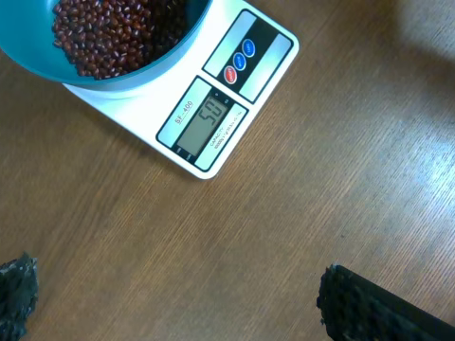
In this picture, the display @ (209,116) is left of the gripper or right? Right
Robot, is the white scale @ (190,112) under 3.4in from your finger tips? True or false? False
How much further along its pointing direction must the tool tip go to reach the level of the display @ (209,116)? 7.6in
